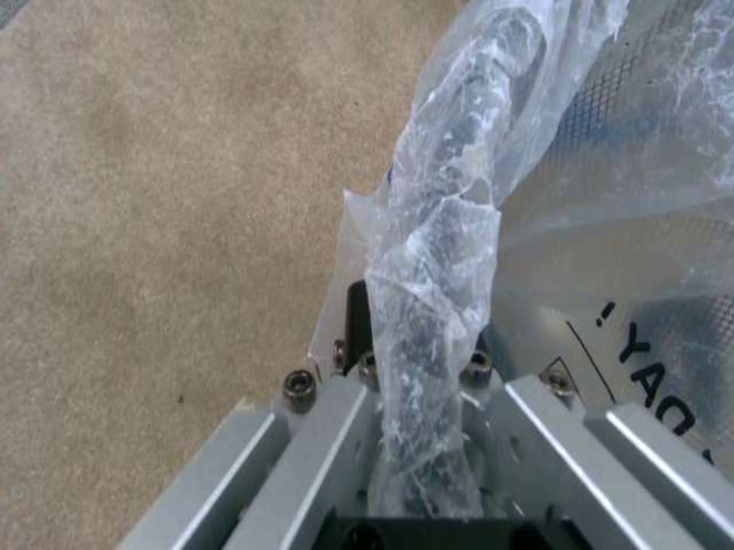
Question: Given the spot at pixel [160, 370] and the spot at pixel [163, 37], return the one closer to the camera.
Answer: the spot at pixel [160, 370]

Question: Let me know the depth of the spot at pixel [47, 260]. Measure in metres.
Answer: approximately 0.353 m

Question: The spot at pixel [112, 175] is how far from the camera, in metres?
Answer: approximately 0.396 m

